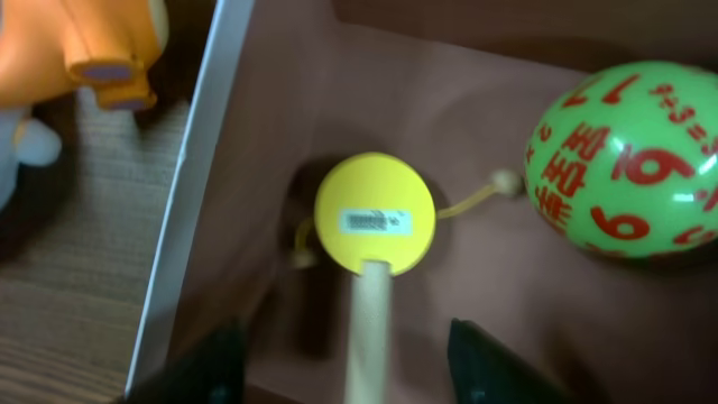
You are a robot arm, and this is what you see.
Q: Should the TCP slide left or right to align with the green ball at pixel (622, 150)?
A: My answer: right.
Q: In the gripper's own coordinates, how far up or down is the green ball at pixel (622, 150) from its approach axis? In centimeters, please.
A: Move the gripper 4.1 cm up.
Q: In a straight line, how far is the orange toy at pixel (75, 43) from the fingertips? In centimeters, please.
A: 14.9 cm in a straight line.
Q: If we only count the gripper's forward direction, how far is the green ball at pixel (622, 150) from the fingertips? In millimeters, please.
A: Still 29 mm.
